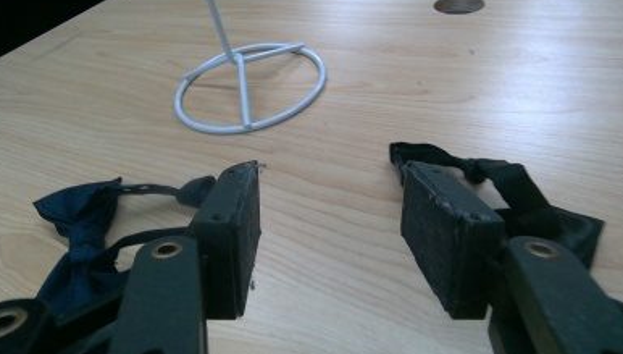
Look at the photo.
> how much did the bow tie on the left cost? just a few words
can't tell from a photo
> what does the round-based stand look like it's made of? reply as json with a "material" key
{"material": "white-coated metal wire"}
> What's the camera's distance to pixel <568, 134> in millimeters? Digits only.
219
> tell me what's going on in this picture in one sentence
a robot gripper's two dark jaws are open over a light tabletop, with a navy bow tie on the left, a black strappy fabric item on the right and the round base of a white wire stand behind.
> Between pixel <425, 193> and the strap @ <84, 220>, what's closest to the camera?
pixel <425, 193>
